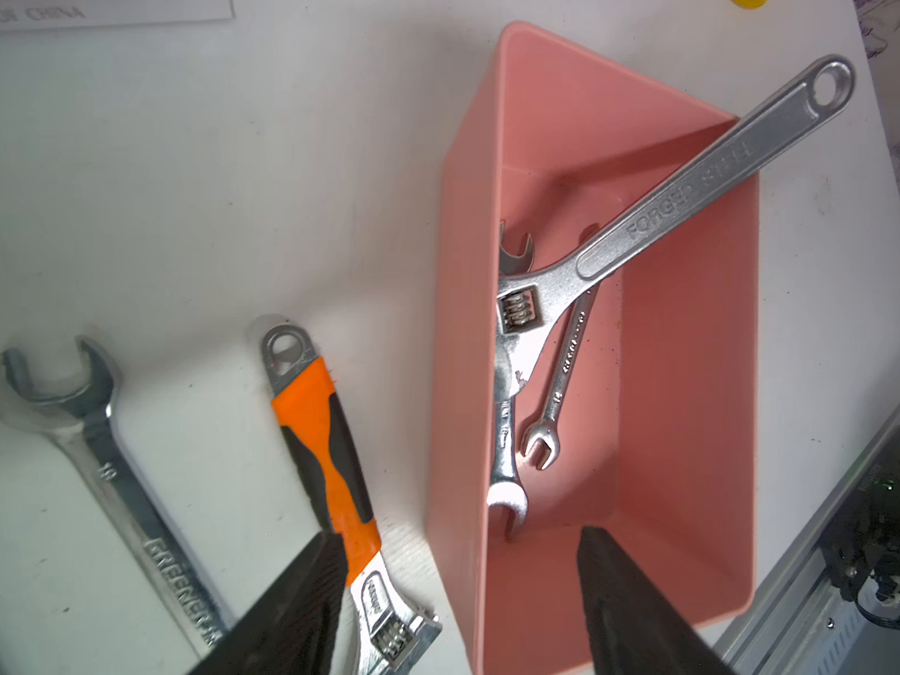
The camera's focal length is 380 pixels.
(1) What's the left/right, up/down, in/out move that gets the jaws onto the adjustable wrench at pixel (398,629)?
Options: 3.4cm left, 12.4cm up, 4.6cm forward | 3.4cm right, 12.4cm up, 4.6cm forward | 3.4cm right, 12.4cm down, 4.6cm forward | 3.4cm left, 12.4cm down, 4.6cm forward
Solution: 3.4cm left, 12.4cm down, 4.6cm forward
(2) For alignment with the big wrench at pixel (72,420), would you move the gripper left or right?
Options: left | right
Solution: left
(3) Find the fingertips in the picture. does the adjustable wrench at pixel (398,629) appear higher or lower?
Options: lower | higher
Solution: lower
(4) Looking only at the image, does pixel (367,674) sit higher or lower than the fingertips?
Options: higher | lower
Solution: lower
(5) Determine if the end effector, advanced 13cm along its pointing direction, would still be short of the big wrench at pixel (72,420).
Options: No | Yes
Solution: No
